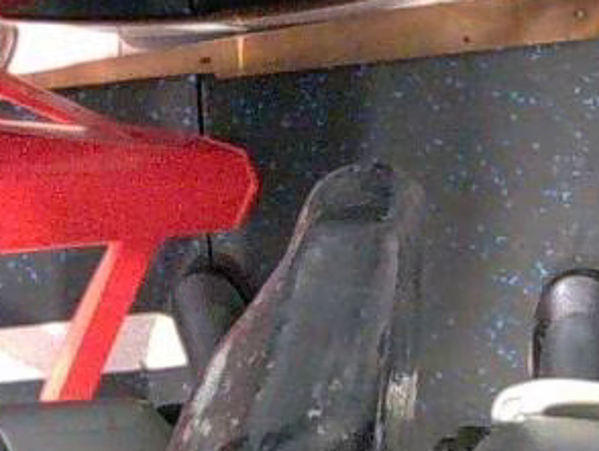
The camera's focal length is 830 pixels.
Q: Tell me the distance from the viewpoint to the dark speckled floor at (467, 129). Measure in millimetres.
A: 633 mm
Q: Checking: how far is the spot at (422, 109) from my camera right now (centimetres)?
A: 64.5 cm
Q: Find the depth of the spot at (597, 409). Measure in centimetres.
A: 29.2 cm
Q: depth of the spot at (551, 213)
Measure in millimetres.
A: 614 mm
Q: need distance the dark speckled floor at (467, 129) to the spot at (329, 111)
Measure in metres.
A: 0.116 m
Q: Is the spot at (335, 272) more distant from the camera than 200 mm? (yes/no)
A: No
